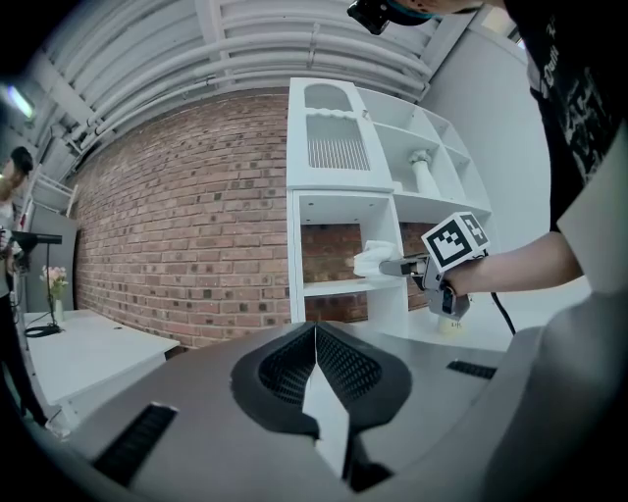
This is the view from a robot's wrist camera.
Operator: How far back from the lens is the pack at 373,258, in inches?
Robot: Roughly 12.3 in.
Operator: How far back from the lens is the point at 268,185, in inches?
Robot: Roughly 26.5 in.
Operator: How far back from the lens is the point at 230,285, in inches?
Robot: Roughly 22.9 in.
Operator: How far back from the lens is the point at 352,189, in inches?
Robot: Roughly 14.6 in.
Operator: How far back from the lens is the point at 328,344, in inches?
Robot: Roughly 3.4 in.
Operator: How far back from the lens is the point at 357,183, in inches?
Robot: Roughly 14.3 in.
